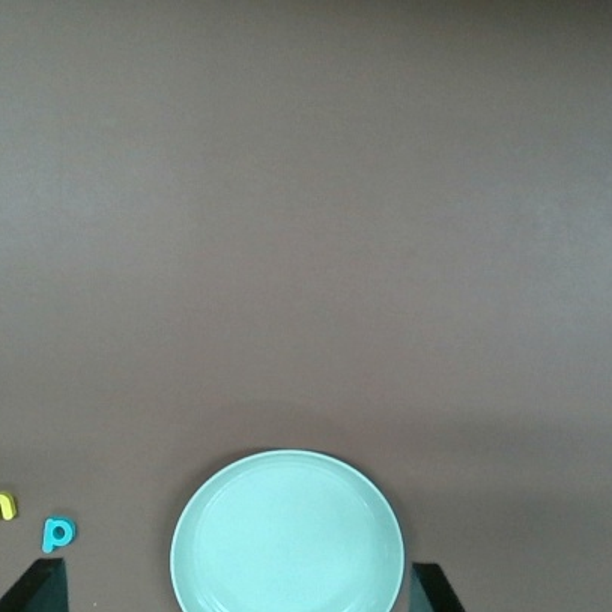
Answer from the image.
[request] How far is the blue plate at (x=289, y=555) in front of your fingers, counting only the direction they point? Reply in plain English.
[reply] The blue plate at (x=289, y=555) lies ahead of the gripper tips, along the gripper axis, by 33.4 centimeters.
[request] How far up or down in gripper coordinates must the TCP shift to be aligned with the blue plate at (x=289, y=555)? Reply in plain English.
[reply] The gripper's vertical error to the blue plate at (x=289, y=555), expressed in its own frame, is 15.0 centimeters down.
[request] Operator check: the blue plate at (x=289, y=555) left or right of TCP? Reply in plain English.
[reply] With respect to the fingers, the blue plate at (x=289, y=555) is located on the right.
